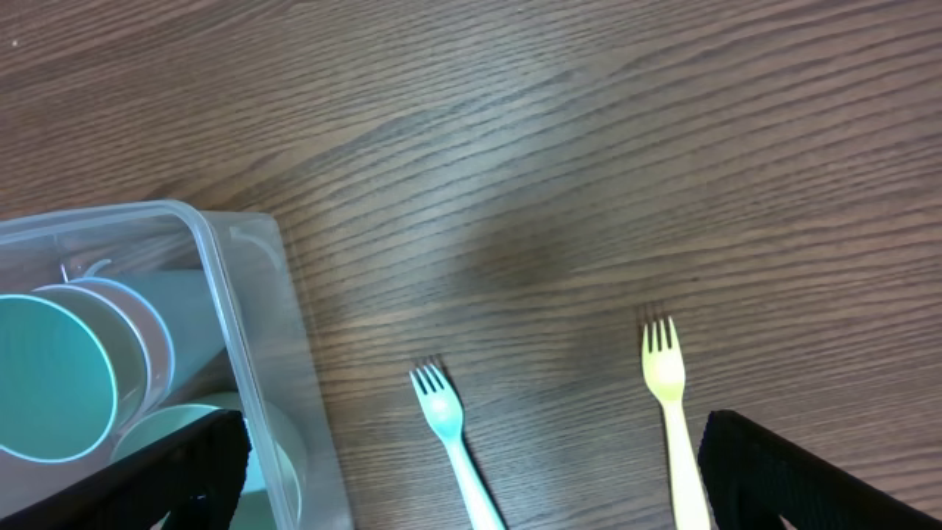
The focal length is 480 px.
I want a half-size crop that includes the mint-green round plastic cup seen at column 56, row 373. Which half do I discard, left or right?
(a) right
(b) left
a

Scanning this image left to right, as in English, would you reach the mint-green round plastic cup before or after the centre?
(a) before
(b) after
a

